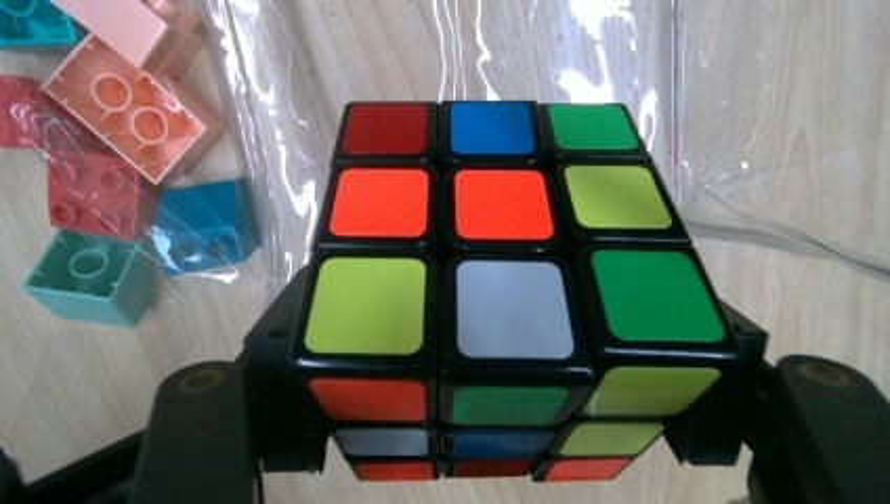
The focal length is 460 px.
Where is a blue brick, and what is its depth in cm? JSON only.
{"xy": [204, 236], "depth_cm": 17.8}
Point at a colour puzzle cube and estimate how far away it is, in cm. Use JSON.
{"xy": [515, 330], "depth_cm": 6.7}
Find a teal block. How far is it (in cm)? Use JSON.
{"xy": [91, 278], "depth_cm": 17.9}
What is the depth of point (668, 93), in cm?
20.8
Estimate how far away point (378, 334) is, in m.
0.066
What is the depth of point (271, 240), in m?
0.210
